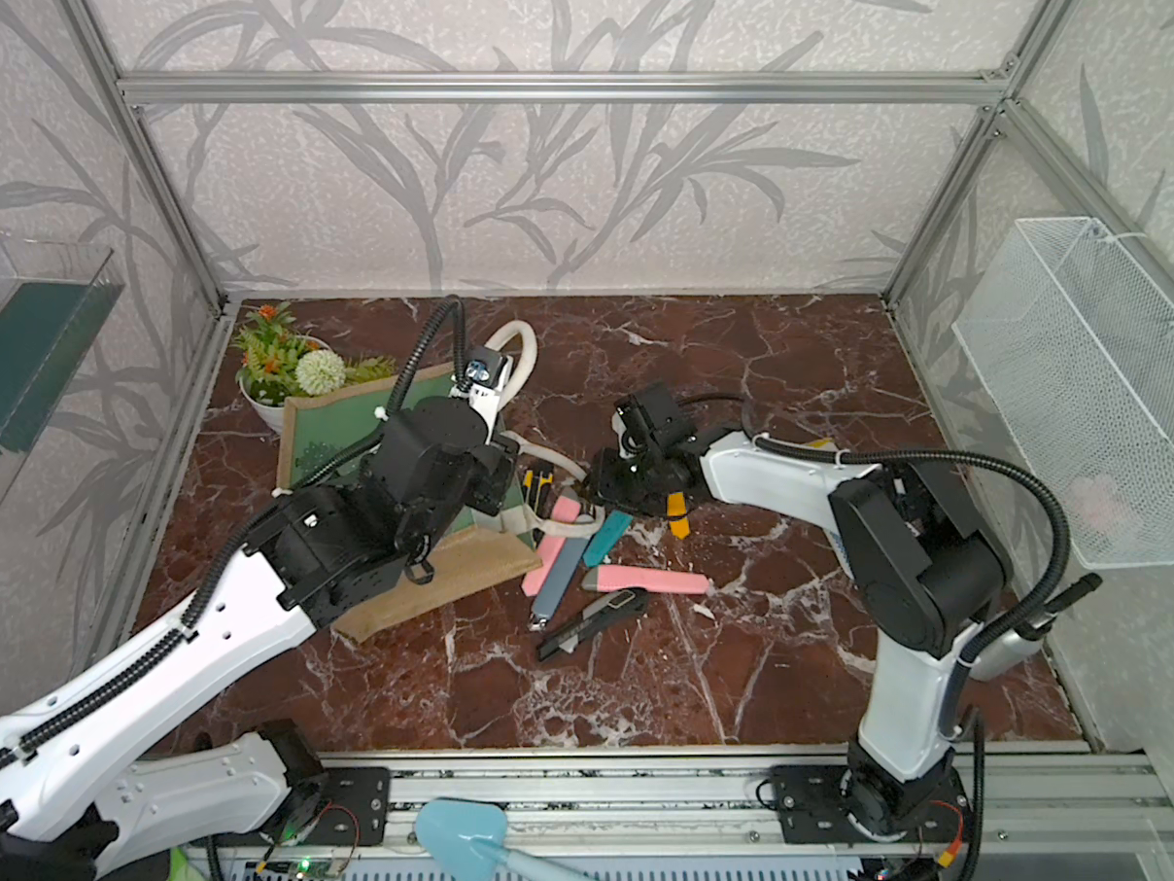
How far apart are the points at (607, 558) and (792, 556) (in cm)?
24.1
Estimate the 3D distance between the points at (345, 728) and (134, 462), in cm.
51.0
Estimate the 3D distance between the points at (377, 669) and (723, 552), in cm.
45.8
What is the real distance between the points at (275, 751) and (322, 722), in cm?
16.9
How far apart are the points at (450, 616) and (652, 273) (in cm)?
67.2
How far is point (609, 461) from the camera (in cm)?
88.1
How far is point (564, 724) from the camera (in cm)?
80.6
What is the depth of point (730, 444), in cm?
69.9
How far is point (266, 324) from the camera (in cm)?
95.2
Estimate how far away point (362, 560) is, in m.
0.47
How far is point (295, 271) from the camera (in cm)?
123.9
